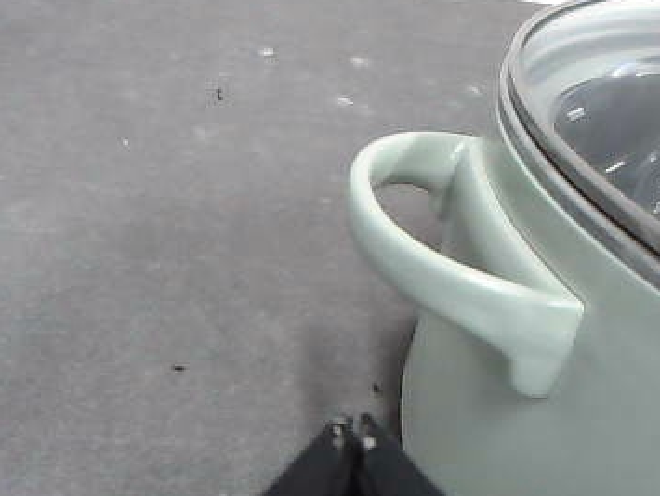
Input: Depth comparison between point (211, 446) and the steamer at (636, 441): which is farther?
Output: point (211, 446)
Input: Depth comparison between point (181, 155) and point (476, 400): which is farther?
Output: point (181, 155)
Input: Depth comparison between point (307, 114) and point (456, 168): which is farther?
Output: point (307, 114)
